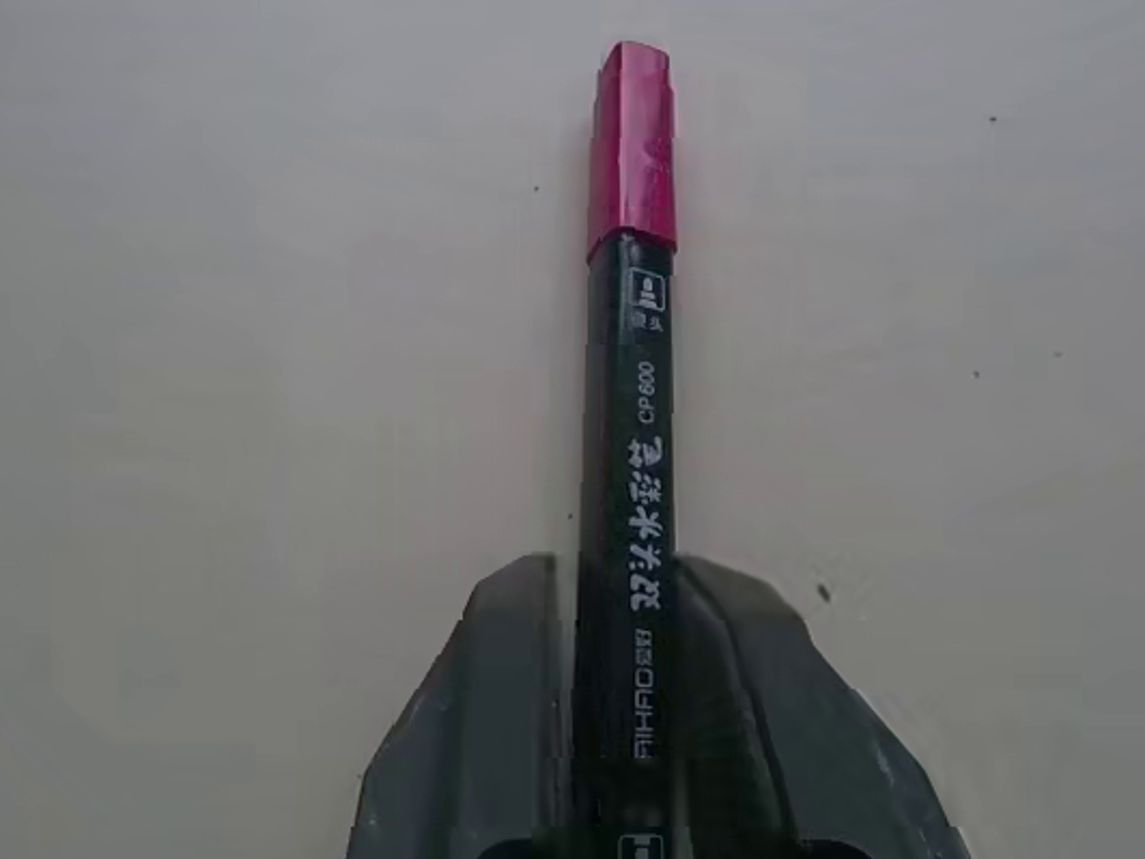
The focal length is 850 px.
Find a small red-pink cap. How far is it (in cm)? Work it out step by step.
Pixel: (633, 113)
Opposite edges: (592, 147), (672, 147)
Apparent size = 672 - 592 = 80 px
Actual size ≈ 1.1 cm
Distance from the camera = focal length × actual size / apparent size = 850 × 1.1 / 80 = 11.7 cm
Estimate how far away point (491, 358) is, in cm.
11.5
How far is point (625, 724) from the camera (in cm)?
9.2
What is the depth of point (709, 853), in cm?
7.7
